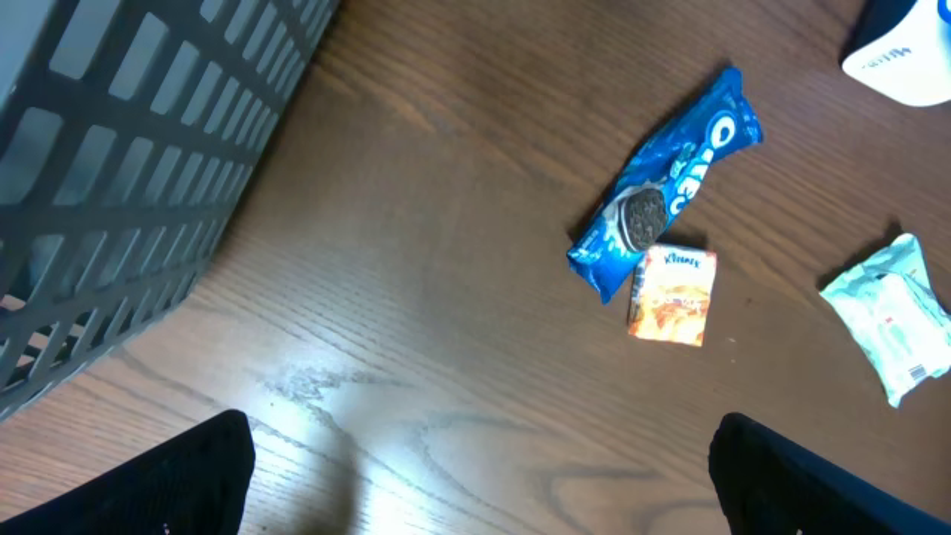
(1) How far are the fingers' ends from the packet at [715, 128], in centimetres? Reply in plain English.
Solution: About 32.4 cm from the packet at [715, 128].
